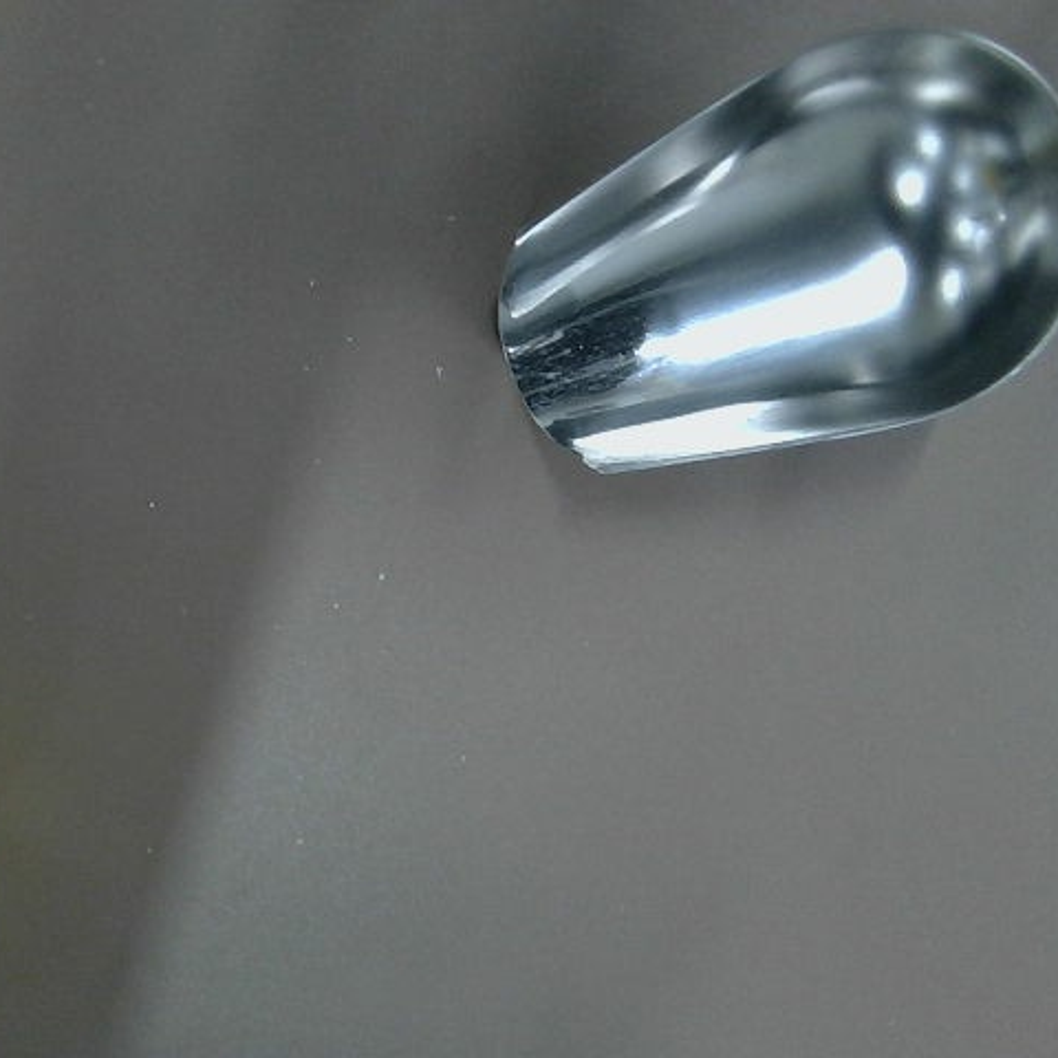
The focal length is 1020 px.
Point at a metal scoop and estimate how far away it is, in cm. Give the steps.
Location: (849, 247)
Edges: (761, 80), (934, 412)
Span in the image = √((934 − 761)² + (412 − 80)²) = 374 px
Actual span ≈ 9.6 cm
Distance from the camera = focal length × actual span / span in the image = 1020 × 9.6 / 374 = 26.2 cm
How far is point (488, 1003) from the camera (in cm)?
32.4
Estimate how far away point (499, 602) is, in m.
0.307
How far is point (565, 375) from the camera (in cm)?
28.8
